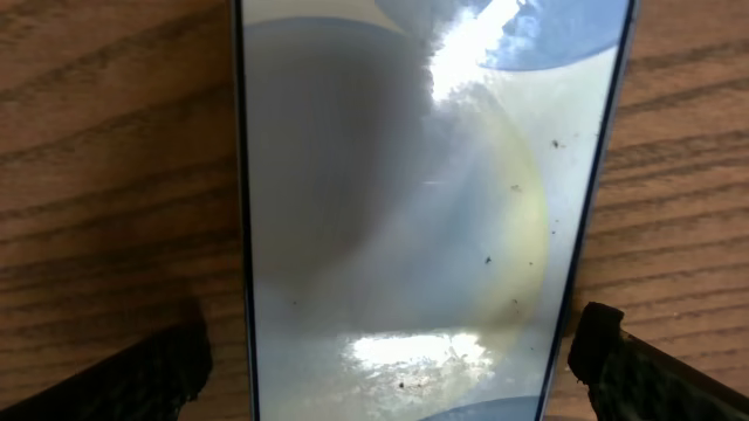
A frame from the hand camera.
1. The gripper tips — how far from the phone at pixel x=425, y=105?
2.4 inches.
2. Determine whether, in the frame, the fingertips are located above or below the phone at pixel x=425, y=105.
Below.
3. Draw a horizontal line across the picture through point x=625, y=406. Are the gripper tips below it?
No.
